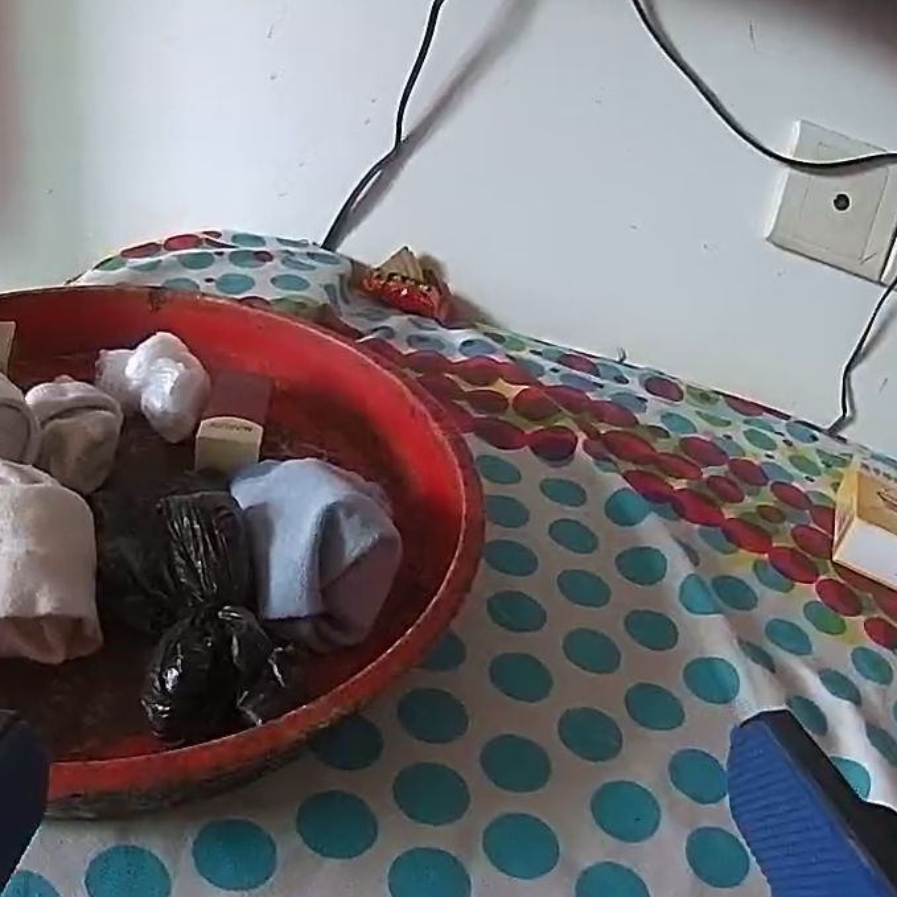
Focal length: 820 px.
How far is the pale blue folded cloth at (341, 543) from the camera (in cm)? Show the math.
True size ≈ 5.2 cm
Endpoints: (254, 564), (398, 530)
Size in pixels = sqrt((398 - 254)^2 + (564 - 530)^2) = 148 px
Distance = focal length * true size / size in pixels = 820 * 5.2 / 148 = 28.8 cm
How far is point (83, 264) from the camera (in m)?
0.672
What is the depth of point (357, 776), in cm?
24.9
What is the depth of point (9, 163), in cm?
64.6
